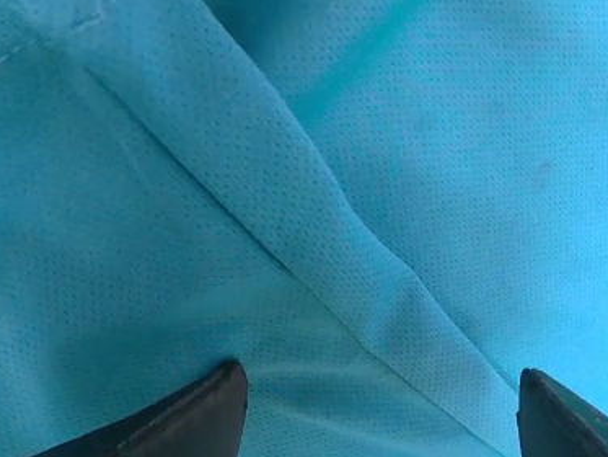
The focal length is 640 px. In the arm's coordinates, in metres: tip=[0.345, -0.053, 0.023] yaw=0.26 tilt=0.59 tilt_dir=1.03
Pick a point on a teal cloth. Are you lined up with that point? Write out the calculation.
Teal cloth: at (390, 157)
Where the gripper would land: (361, 362)
Offset right in the image ~ 0.010 m
Offset up in the image ~ 0.048 m
Image right, in the arm's axes = (cos(yaw), sin(yaw)) = (cos(0.26), sin(0.26)) = (0.966, 0.257)
Image up, in the arm's axes = (-sin(yaw), cos(yaw)) = (-0.257, 0.966)
Move = offset right * image right + offset up * image up = 0.010 * (0.966, 0.257) + 0.048 * (-0.257, 0.966) = (-0.003, 0.049) m
Goal = tip + move = (0.345, -0.053) + (-0.003, 0.049) = (0.342, -0.004) m
Distance to move = sqrt((-0.003)**2 + 0.049**2) = 0.049 m
Lined up (within 0.02 m)? 0.049 >= 0.02, so no
